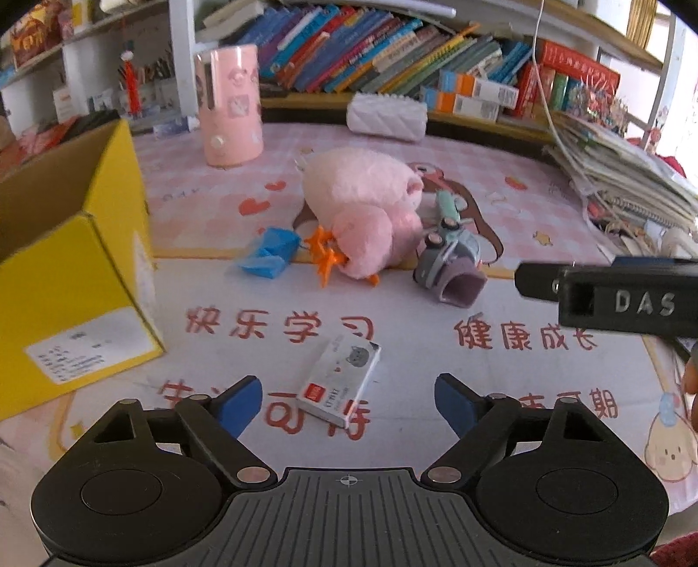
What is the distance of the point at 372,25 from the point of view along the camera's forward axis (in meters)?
0.430

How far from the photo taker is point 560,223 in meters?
0.349

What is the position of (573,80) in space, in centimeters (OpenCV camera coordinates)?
(47.4, -46.8, 44.9)

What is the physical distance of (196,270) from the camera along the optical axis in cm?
25.3

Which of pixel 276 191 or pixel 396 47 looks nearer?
pixel 276 191

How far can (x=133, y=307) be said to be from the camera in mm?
158

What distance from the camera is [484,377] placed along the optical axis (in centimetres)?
20.1

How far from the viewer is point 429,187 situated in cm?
36.7

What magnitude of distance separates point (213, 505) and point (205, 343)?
6.89 inches

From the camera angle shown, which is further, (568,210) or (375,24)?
(375,24)

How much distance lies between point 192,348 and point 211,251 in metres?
0.104

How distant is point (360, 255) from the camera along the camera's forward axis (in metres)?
0.222

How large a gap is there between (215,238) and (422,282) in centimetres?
19.0

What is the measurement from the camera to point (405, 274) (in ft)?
0.857

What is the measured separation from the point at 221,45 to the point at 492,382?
723 millimetres

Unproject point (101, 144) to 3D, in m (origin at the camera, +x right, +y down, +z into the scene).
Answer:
(-0.248, -0.156, 0.225)

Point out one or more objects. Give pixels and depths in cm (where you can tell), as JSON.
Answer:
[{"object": "blue packet", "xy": [268, 253], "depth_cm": 23.9}, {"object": "mint green toy", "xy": [447, 205], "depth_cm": 29.6}, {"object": "printed desk mat", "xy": [434, 370]}, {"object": "small white carton", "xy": [340, 384], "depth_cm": 17.8}, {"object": "white quilted case", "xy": [385, 115], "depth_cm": 42.9}, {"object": "pink plush toy", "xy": [361, 218], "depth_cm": 21.8}]

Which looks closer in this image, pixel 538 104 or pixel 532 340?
pixel 532 340
